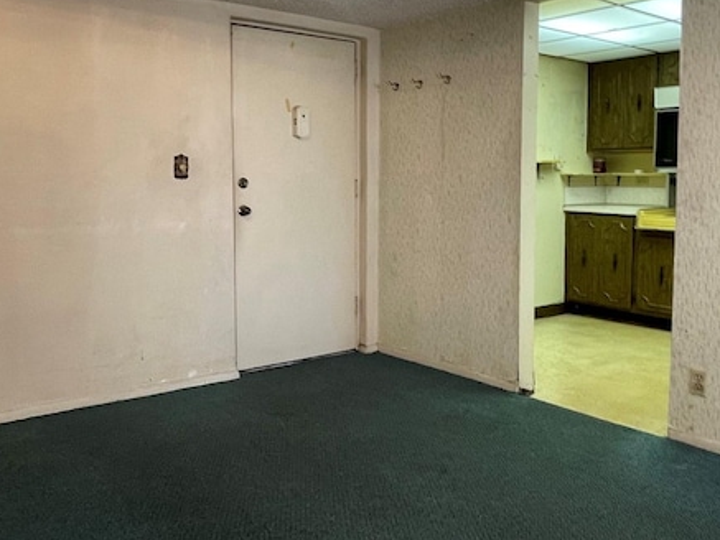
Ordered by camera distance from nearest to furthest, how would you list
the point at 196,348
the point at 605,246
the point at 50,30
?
the point at 50,30
the point at 196,348
the point at 605,246

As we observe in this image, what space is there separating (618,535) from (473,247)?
1.97m

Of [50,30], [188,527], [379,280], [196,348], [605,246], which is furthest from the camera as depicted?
[605,246]

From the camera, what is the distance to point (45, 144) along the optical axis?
3125mm

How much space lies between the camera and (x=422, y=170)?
4241 mm

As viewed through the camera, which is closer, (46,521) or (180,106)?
(46,521)

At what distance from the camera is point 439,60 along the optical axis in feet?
13.3

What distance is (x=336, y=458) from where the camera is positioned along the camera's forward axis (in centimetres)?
285

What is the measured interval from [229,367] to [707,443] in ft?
8.07

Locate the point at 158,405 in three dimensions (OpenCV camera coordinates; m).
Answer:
(-1.06, 0.71, 3.45)

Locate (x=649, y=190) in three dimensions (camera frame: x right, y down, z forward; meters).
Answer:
(2.54, -0.72, 6.00)

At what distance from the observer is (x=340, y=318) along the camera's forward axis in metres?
4.53

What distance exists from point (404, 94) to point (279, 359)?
191 centimetres

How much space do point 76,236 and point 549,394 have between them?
8.84 ft

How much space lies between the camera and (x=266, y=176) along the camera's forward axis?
4025 mm

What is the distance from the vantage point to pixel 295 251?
4.22 m

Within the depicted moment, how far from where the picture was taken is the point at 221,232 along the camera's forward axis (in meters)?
3.81

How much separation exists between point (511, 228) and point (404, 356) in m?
1.20

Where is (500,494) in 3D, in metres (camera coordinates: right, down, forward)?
(0.52, 0.83, 2.57)

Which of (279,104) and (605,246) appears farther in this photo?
(605,246)

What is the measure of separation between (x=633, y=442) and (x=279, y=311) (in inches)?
82.4

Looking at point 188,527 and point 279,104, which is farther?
point 279,104

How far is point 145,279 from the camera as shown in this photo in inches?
139
